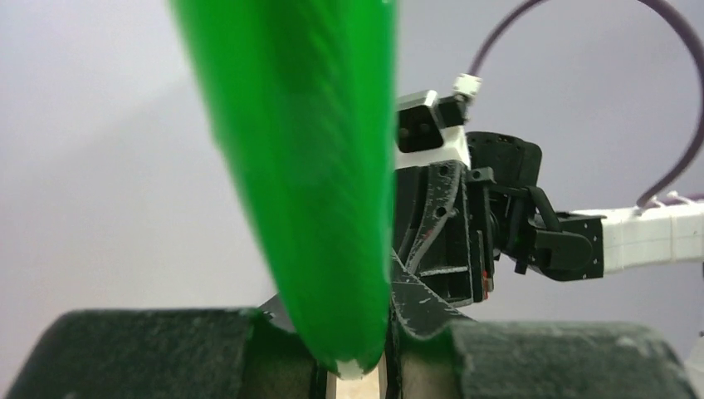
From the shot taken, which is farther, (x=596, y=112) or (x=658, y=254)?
(x=596, y=112)

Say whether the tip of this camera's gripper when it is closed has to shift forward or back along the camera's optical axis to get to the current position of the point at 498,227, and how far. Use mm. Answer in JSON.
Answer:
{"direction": "forward", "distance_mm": 173}

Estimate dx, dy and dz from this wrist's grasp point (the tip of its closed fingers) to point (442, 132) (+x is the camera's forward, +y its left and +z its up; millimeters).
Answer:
(128, -66, 71)

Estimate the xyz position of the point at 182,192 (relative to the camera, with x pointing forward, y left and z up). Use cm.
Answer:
(68.6, 33.8, 1.4)

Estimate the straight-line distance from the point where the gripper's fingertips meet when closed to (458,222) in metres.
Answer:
0.119

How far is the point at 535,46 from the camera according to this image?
682 mm

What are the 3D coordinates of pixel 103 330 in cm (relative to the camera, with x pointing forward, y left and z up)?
(3.3, 2.4, -1.2)

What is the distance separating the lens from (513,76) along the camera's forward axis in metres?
0.704

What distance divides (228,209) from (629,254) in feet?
2.322

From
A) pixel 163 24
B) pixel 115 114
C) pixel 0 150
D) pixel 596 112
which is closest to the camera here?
pixel 0 150

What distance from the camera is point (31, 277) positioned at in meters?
0.502

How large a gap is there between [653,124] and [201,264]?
0.895m

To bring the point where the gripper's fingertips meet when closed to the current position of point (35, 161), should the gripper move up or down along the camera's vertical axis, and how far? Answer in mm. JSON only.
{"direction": "up", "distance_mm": 71}

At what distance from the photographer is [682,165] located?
0.594 metres

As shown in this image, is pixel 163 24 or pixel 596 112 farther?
pixel 596 112

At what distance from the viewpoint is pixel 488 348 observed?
3.8 centimetres

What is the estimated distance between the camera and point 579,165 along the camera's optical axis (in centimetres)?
66.9

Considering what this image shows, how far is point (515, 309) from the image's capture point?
0.741 m

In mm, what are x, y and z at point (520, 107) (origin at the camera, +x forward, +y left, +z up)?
(703, -321, 181)

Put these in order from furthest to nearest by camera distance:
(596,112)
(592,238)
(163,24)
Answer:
(596,112) > (163,24) > (592,238)

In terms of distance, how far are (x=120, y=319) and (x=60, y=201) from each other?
2.087 ft

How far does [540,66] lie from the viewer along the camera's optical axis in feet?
2.236

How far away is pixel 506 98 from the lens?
71.4cm

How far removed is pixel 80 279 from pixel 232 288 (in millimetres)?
323

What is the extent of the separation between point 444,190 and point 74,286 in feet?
1.970

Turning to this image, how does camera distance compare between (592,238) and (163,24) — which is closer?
(592,238)

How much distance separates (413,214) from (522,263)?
0.470 feet
